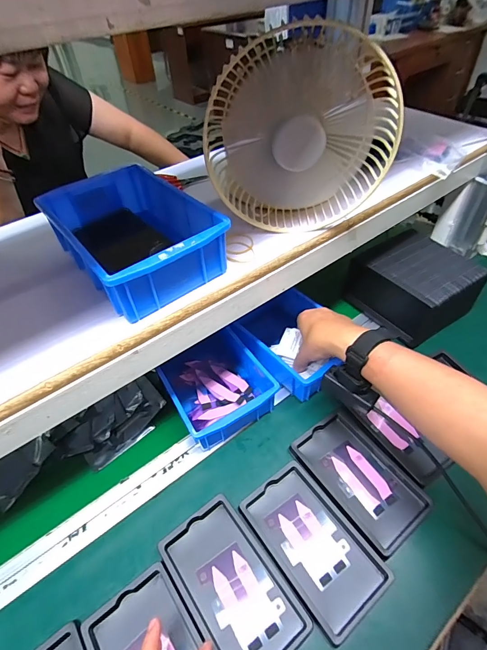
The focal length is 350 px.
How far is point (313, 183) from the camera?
0.437 meters

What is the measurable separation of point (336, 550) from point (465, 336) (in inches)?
16.54

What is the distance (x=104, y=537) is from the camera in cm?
42.0

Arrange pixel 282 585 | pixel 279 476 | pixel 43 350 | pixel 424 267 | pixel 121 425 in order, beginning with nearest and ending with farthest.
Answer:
pixel 43 350 → pixel 282 585 → pixel 279 476 → pixel 121 425 → pixel 424 267

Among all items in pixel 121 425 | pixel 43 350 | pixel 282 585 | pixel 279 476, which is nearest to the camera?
pixel 43 350

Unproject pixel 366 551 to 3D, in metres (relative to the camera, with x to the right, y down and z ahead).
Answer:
(0.137, 0.252, 0.391)

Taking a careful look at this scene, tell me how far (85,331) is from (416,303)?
463mm

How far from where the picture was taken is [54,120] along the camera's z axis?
812mm

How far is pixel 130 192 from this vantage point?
45.2 centimetres

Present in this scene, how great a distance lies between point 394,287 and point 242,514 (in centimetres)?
40.3

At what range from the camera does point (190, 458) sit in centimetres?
48.2

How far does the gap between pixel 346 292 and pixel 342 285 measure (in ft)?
0.048

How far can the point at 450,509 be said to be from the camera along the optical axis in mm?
419

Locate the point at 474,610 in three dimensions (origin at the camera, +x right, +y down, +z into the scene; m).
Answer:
(0.408, 0.504, 0.621)

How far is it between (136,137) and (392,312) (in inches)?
31.51

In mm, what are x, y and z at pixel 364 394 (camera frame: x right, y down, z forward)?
(147, 84, 425)

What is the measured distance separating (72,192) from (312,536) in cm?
48.8

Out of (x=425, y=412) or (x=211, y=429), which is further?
(x=211, y=429)

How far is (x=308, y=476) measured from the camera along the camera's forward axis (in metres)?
0.445

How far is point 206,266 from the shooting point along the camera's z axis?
0.354 m

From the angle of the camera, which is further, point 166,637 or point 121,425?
point 121,425

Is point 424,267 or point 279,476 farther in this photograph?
point 424,267

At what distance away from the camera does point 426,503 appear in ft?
1.379
